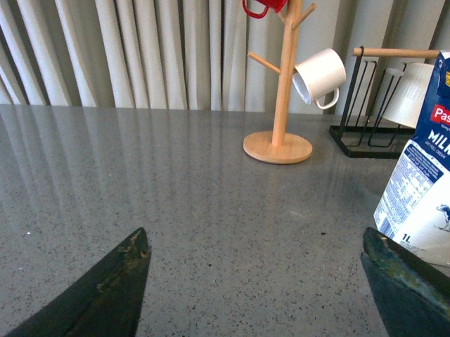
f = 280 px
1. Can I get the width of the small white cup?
Just about 3.3 in.
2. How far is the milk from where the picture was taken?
About 10.5 in.
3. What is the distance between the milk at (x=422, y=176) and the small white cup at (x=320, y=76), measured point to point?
About 9.3 in apart.
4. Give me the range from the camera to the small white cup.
Roughly 17.4 in.
